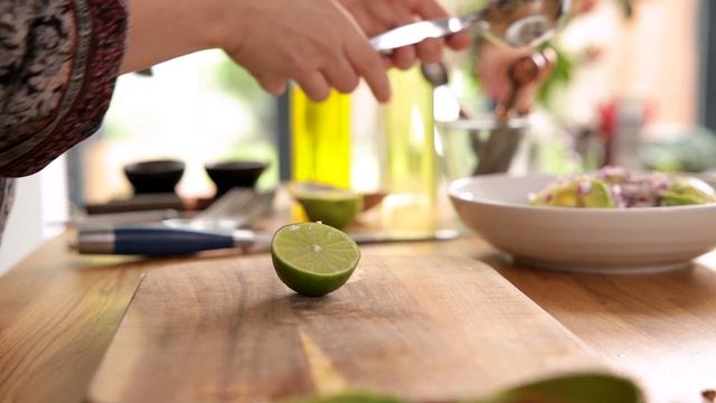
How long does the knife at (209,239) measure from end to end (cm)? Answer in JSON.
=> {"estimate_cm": 26.8}
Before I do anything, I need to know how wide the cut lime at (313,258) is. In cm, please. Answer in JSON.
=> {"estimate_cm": 5.0}
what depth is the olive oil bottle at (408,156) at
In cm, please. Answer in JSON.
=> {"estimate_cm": 136.5}
